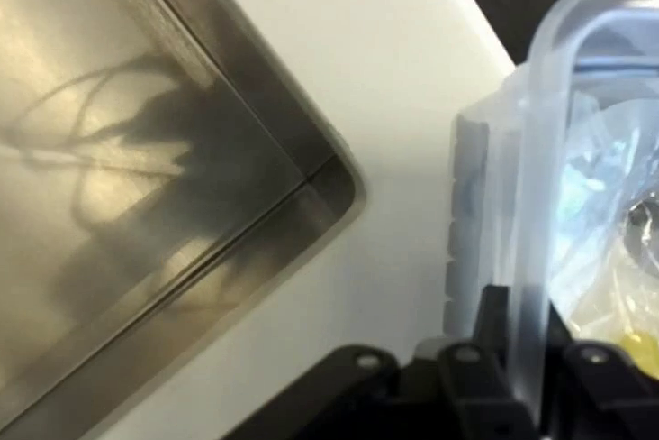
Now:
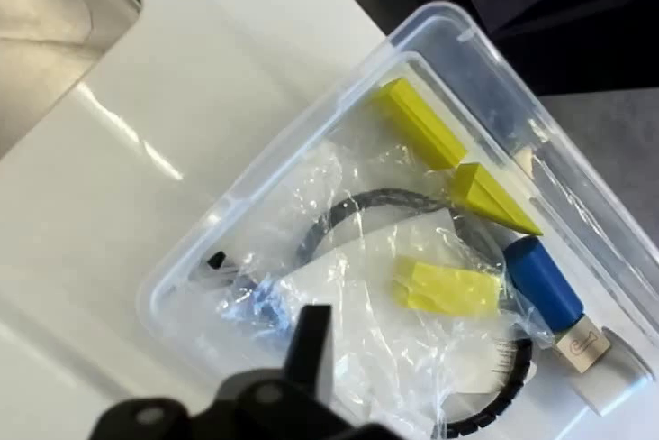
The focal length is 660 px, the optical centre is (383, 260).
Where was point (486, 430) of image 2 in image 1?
out of view
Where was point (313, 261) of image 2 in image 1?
out of view
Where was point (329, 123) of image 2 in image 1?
hidden
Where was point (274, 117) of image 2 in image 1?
hidden
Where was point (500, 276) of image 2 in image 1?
out of view
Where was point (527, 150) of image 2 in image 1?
out of view
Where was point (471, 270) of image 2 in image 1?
out of view
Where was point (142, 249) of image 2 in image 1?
out of view
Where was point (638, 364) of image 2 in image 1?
out of view
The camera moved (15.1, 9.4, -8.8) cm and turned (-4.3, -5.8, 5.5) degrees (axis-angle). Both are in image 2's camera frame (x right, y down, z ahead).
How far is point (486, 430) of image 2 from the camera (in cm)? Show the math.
Same point in image 1: out of view, so can't triangulate
Estimated depth ≈ 46.8 cm
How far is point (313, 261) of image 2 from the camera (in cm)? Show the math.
Same point in image 1: out of view, so can't triangulate
Estimated depth ≈ 41.7 cm
